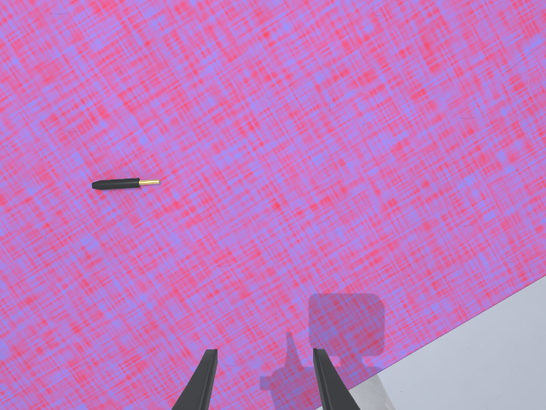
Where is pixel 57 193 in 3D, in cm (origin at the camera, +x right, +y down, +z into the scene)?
(-19.0, -1.0, 41.4)

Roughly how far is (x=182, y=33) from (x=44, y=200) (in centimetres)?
18.9

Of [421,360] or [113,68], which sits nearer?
[113,68]

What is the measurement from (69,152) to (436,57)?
331mm

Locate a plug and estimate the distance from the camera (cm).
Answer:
(122, 184), 40.6 cm

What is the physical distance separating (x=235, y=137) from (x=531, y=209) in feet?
0.916

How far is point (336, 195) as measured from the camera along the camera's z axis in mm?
424

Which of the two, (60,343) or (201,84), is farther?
(60,343)

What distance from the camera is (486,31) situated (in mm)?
408

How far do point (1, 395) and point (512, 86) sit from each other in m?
0.547

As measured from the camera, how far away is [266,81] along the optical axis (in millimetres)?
406

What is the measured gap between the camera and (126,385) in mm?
444

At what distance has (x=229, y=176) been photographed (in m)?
0.418

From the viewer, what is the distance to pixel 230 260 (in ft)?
1.408

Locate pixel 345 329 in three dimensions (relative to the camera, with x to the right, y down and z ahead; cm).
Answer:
(6.9, 11.7, 44.4)

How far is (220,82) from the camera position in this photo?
0.405m

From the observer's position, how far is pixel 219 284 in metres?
0.432
